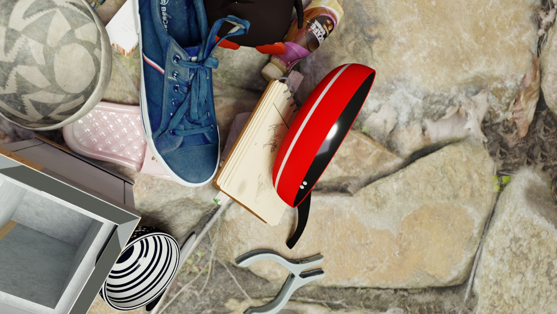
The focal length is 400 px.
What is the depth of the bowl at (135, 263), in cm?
57.7
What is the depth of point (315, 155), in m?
0.55
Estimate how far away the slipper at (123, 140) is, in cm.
58.1
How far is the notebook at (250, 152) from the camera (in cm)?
58.5
